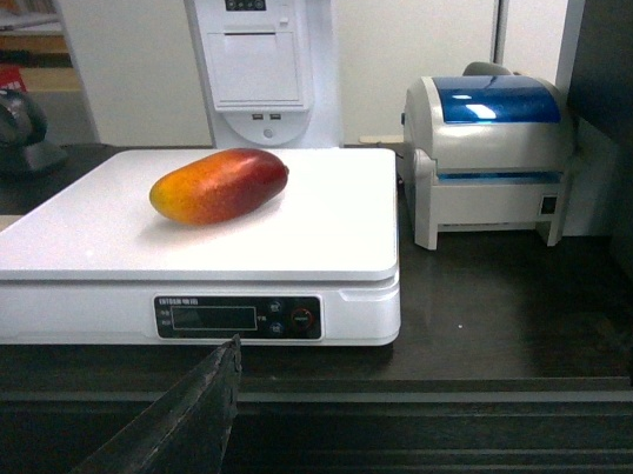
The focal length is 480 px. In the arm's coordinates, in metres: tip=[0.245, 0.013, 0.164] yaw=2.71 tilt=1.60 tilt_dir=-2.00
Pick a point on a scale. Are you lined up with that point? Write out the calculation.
Scale: pixel (295, 225)
Going straight down, the gripper lands: below the picture
Offset right in the picture ≈ -0.093 m
Offset up in the picture ≈ 0.304 m
Picture right, in the arm's axes = (cos(yaw), sin(yaw)) = (cos(2.71), sin(2.71)) = (-0.908, 0.418)
Picture up, in the arm's axes = (-sin(yaw), cos(yaw)) = (-0.418, -0.908)
Move = offset right · picture right + offset up · picture up = -0.093 · (-0.908, 0.418) + 0.304 · (-0.418, -0.908) = (-0.043, -0.315) m
New position = tip + move = (0.245, 0.013) + (-0.043, -0.315) = (0.202, -0.302) m
Distance to move = √((-0.043)² + (-0.315)²) = 0.318 m
Lined up (within 0.02 m)? 0.318 ≥ 0.02, so no
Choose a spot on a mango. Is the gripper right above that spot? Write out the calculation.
Mango: pixel (219, 186)
Going straight down, the gripper lands: below the picture
Offset right in the picture ≈ -0.153 m
Offset up in the picture ≈ 0.299 m
Picture right, in the arm's axes = (cos(yaw), sin(yaw)) = (cos(2.71), sin(2.71)) = (-0.908, 0.418)
Picture up, in the arm's axes = (-sin(yaw), cos(yaw)) = (-0.418, -0.908)
Move = offset right · picture right + offset up · picture up = -0.153 · (-0.908, 0.418) + 0.299 · (-0.418, -0.908) = (0.014, -0.335) m
New position = tip + move = (0.245, 0.013) + (0.014, -0.335) = (0.259, -0.322) m
Distance to move = √(0.014² + (-0.335)²) = 0.335 m
Lined up (within 0.02 m)? 0.335 ≥ 0.02, so no
